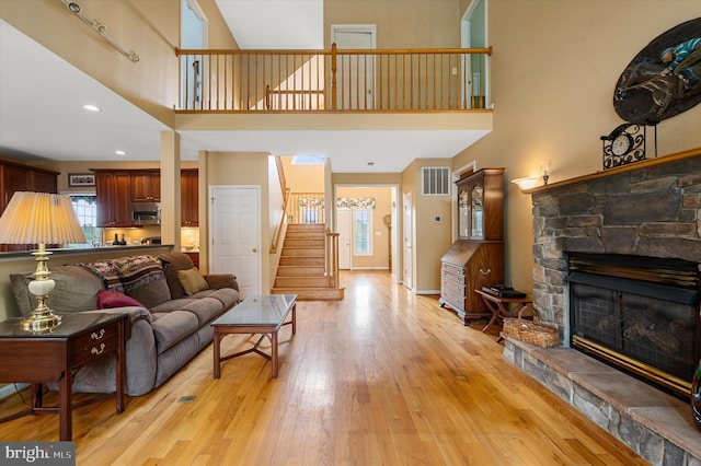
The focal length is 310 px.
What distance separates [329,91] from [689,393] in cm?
590

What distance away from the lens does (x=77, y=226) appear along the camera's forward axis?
2035 mm

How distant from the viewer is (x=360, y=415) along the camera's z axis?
210 centimetres

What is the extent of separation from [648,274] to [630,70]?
1470 mm

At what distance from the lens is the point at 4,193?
517 centimetres

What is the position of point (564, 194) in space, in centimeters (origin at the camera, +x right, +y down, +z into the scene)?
(183, -33, 266)

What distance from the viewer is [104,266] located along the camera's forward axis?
9.79ft

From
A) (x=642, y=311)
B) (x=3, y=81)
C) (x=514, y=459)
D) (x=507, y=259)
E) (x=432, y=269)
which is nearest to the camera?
(x=514, y=459)

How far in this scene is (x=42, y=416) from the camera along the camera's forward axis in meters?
2.11

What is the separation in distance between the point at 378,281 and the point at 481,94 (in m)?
4.68

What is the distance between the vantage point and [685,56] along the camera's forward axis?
1.88 metres

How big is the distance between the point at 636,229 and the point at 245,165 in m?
5.38

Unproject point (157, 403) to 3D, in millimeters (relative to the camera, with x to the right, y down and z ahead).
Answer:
(-1411, 1243, 2270)

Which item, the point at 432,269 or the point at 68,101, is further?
the point at 432,269

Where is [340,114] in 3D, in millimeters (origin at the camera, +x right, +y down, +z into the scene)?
(-147, -1677, 4387)

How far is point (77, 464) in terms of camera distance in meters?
1.66

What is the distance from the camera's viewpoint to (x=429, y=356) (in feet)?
10.2

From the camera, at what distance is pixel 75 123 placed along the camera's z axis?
4.01 metres

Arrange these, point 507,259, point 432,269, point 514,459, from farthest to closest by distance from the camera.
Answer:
point 432,269 > point 507,259 > point 514,459

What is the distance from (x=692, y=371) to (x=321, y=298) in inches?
183

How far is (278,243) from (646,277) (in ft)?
18.6

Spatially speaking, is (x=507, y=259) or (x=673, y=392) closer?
(x=673, y=392)

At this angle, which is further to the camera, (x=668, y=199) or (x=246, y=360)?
(x=246, y=360)
